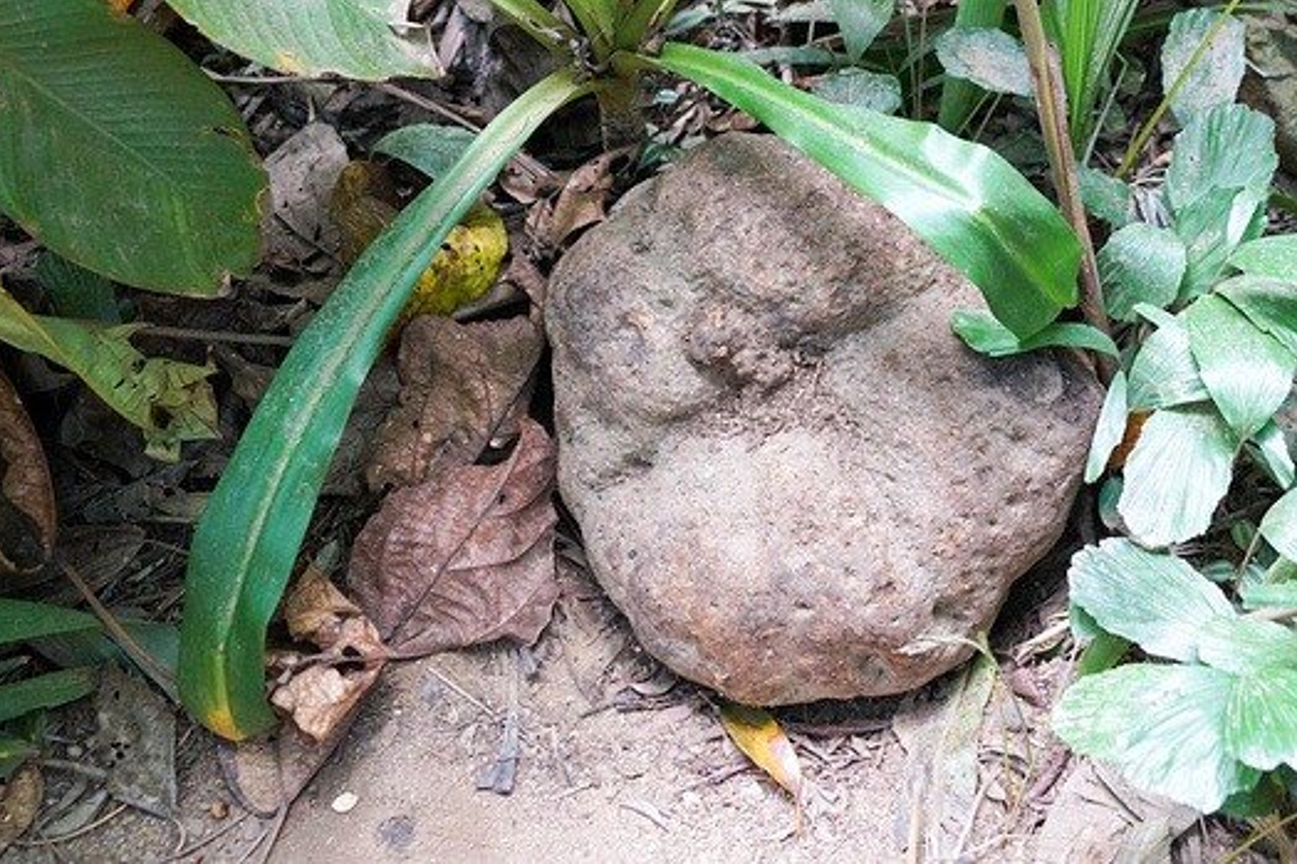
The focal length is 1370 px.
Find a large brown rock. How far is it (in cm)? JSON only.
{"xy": [795, 434], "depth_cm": 94.9}
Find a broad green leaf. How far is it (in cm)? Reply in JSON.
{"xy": [313, 434], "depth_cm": 87.3}
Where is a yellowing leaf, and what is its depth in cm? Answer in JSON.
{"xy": [763, 743], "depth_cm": 91.7}
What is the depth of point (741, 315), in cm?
93.7
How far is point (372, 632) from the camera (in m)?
0.933
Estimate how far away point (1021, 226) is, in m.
0.835
